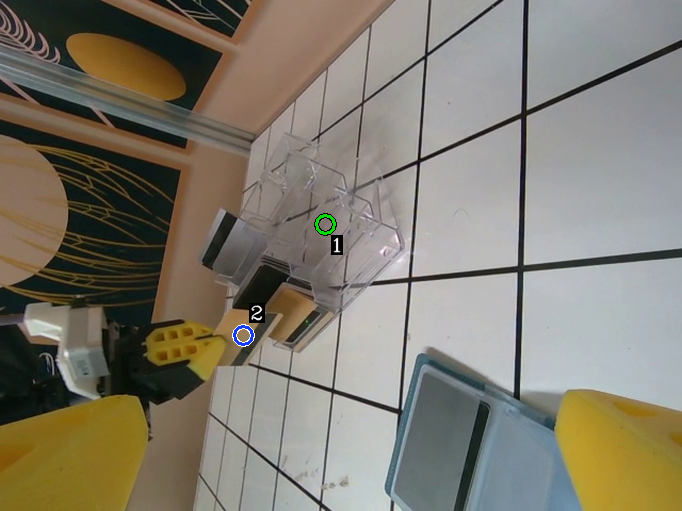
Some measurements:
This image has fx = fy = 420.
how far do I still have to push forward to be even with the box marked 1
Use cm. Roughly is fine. 37
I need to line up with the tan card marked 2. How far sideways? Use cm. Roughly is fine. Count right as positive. -9
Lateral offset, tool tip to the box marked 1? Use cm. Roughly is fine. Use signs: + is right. -2
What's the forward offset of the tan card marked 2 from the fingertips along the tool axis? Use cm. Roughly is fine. 25
